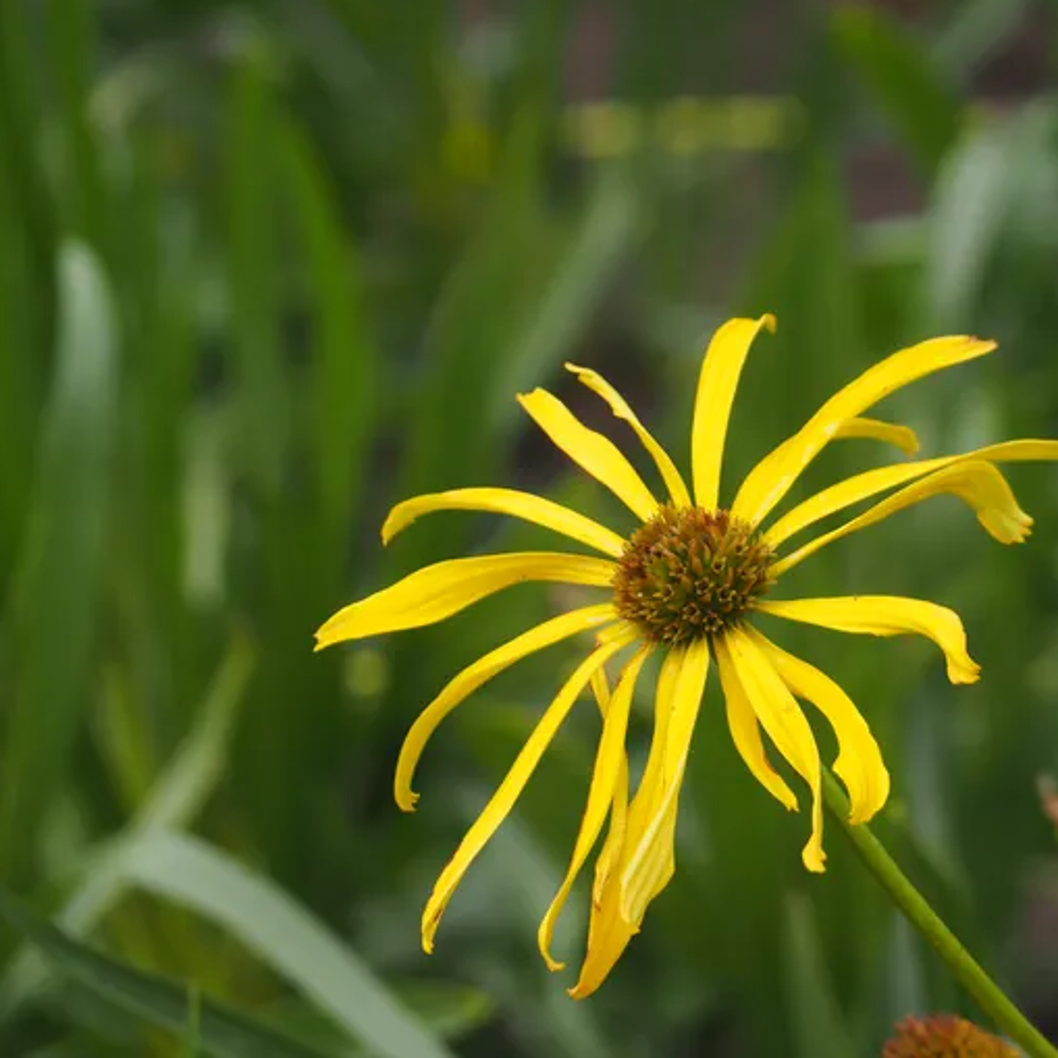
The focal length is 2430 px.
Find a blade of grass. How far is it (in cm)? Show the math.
Pixel: (50, 585)
Edge pixels: (13, 878), (94, 260)
Span in the image = √((94 - 13)² + (878 - 260)²) = 623 px
Real span ≈ 14.2 cm
Depth = focal length · real span / span in the image = 2430 · 14.2 / 623 = 55.4 cm
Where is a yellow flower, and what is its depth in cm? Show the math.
Pixel: (691, 616)
Edge pixels: (422, 921), (990, 348)
Span in the image = √((990 - 422)² + (921 - 348)²) = 807 px
Real span ≈ 10.8 cm
Depth = focal length · real span / span in the image = 2430 · 10.8 / 807 = 32.5 cm
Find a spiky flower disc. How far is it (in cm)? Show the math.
Pixel: (691, 574)
Edge pixels: (614, 603), (768, 547)
Span in the image = √((768 - 614)² + (603 - 547)²) = 164 px
Real span ≈ 2.3 cm
Depth = focal length · real span / span in the image = 2430 · 2.3 / 164 = 34.1 cm
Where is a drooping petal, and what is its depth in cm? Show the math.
Pixel: (645, 822)
Edge pixels: (591, 992), (699, 643)
Span in the image = √((699 - 591)² + (992 - 643)²) = 365 px
Real span ≈ 4.6 cm
Depth = focal length · real span / span in the image = 2430 · 4.6 / 365 = 30.6 cm
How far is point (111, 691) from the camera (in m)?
0.663
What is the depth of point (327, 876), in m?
0.637
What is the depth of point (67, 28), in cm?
63.5
